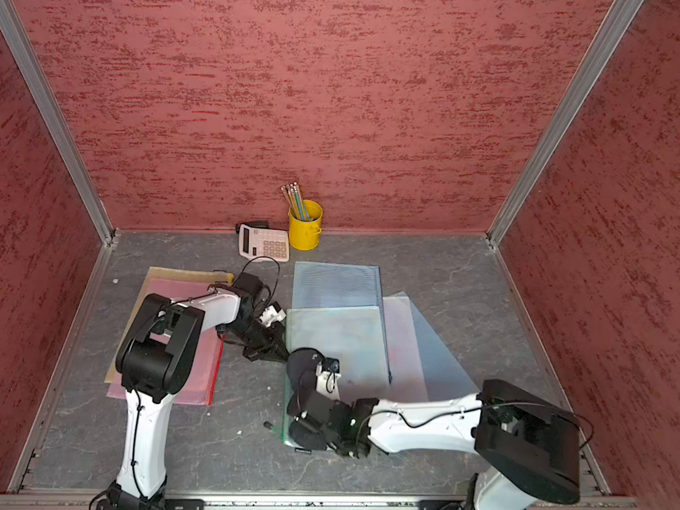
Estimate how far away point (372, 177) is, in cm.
109.6
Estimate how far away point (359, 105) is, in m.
0.945
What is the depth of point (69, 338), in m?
1.058
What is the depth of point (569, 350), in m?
0.952
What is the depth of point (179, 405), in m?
0.893
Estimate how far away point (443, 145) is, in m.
1.025
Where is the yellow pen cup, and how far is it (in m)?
(305, 228), 1.136 m
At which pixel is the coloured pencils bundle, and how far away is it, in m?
(291, 192), 1.098 m
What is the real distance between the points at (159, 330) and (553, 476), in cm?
53.5
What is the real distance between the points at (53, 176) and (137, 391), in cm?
67.0
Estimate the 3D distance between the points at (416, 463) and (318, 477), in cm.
20.2
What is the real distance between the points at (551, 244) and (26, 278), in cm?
124.0
